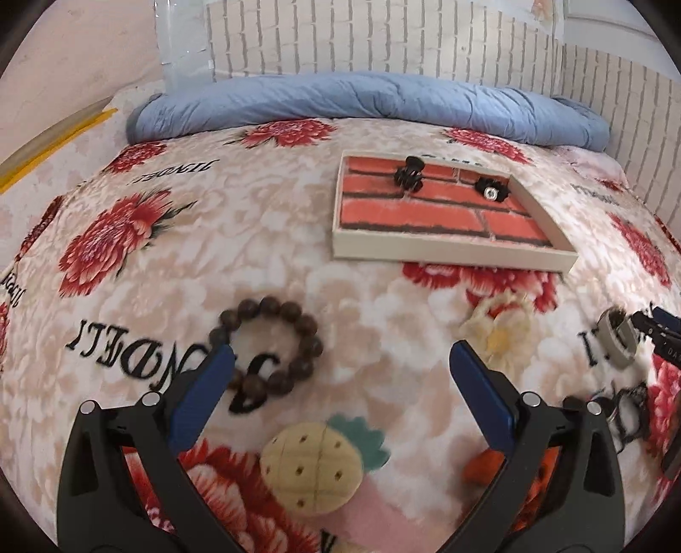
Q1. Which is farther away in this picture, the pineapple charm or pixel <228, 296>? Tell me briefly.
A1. Given the pineapple charm and pixel <228, 296>, the farther one from the lens is pixel <228, 296>.

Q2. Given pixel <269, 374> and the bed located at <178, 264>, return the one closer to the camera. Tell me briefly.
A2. Of pixel <269, 374> and the bed located at <178, 264>, the shallower in depth is pixel <269, 374>.

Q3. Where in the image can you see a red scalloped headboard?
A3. There isn't a red scalloped headboard in this view.

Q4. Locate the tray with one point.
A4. <447, 251>

